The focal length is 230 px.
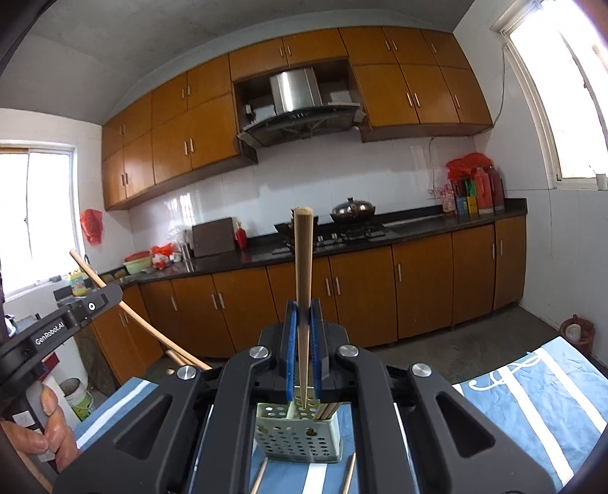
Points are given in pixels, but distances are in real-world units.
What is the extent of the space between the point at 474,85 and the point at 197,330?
302.0cm

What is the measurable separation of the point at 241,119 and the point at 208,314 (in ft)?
4.87

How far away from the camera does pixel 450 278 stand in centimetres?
130.9

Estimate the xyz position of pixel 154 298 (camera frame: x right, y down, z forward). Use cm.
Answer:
(-120.4, 41.8, 158.3)

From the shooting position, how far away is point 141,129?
5.158ft

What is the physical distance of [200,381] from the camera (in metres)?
0.06

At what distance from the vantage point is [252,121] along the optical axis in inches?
71.19

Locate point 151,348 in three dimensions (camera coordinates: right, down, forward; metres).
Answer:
(-1.300, 0.866, 1.560)

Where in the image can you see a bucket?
(77,398)

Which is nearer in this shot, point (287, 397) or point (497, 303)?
point (287, 397)

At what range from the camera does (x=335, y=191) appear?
1871 mm

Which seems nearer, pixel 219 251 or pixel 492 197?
pixel 492 197

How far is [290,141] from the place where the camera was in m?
1.85

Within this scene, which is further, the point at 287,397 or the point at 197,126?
the point at 197,126

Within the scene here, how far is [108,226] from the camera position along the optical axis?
1808 millimetres

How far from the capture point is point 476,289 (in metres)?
1.29

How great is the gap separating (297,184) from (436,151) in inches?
50.20

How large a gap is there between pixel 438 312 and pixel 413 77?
173.5 cm
